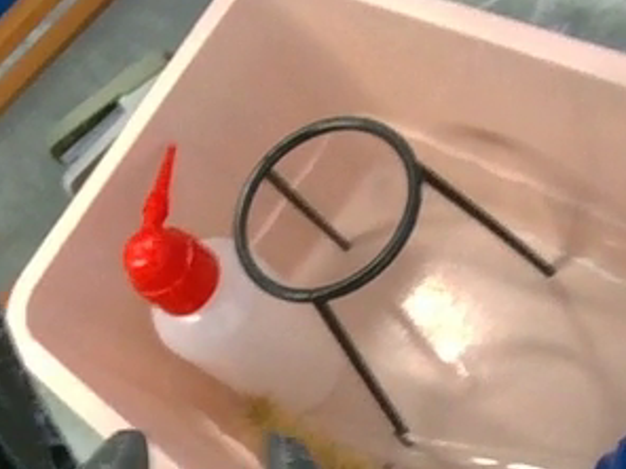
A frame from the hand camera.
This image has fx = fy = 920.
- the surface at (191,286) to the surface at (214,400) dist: 10.1 cm
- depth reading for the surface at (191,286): 38.1 cm
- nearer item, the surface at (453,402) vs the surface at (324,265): The surface at (453,402)
